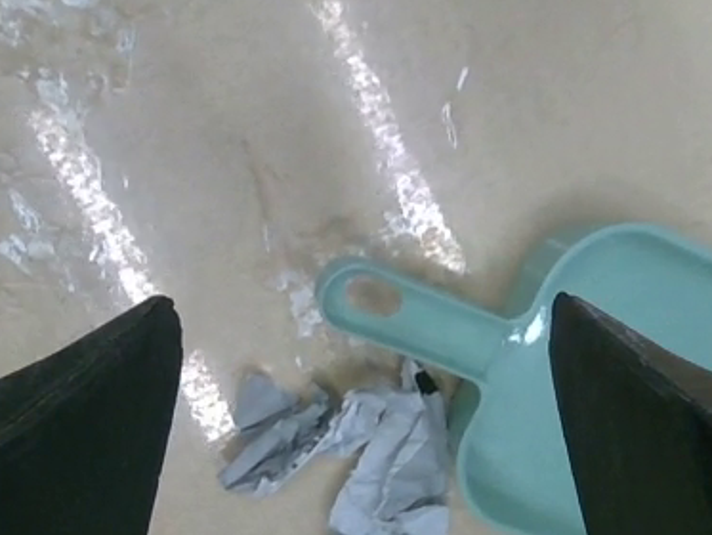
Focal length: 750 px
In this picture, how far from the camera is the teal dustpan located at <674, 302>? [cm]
about 32.1 cm
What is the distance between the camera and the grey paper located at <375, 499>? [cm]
about 32.9 cm
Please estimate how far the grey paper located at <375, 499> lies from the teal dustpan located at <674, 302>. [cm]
about 15.4 cm
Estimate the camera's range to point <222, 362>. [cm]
about 30.9 cm
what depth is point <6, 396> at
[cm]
about 9.5 cm
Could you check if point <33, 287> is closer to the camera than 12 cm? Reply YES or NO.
NO
